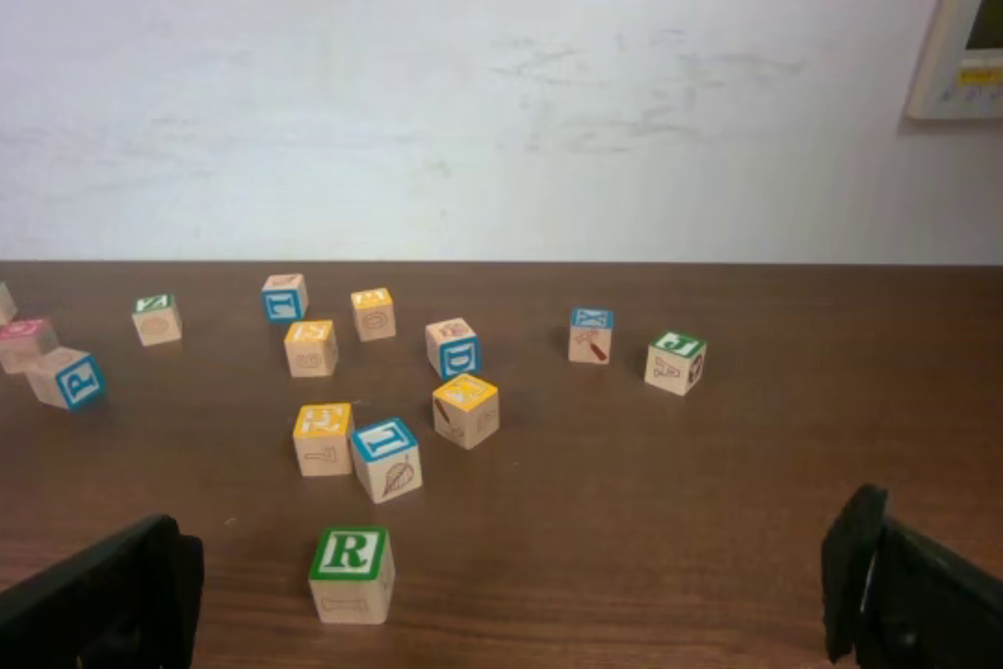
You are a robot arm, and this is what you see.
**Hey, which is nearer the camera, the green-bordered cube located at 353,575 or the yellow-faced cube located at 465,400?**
green-bordered cube

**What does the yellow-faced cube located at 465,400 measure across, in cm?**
4.1

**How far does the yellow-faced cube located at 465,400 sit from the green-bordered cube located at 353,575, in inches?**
5.3

